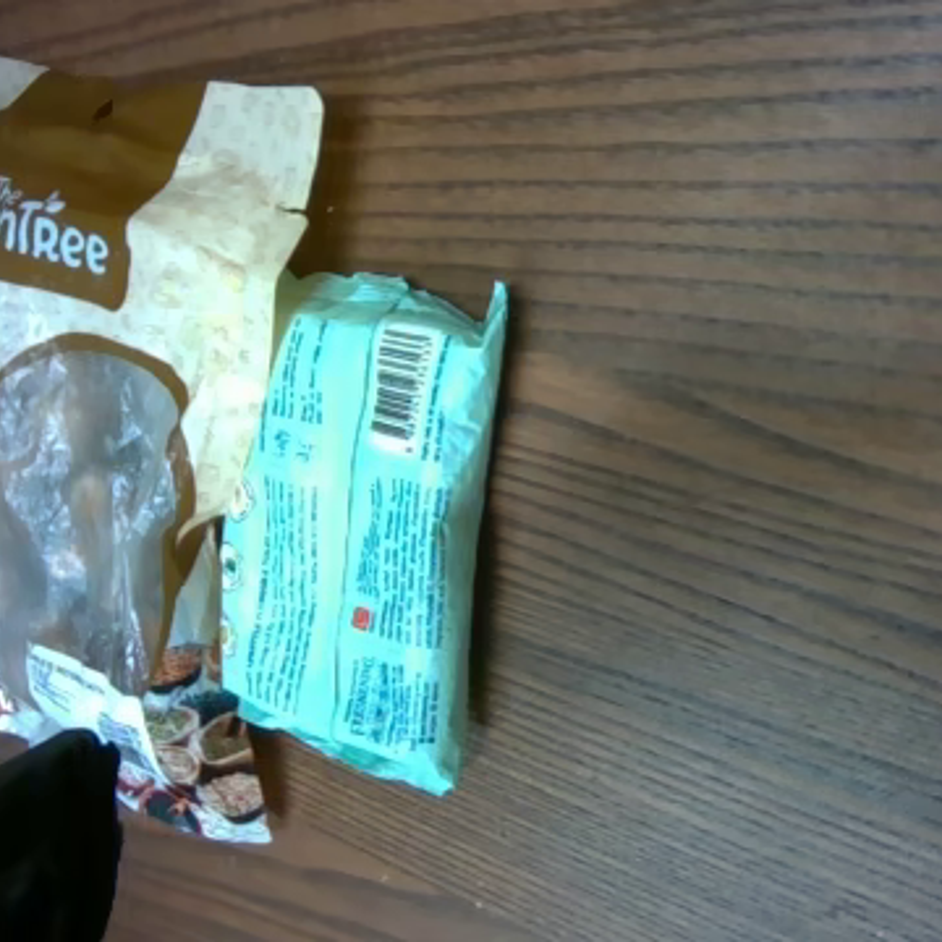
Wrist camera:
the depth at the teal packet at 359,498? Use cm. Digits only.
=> 20.4
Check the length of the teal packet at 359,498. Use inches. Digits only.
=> 4.8
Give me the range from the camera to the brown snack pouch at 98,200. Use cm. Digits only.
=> 20.9
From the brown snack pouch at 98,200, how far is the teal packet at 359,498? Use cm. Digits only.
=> 10.0
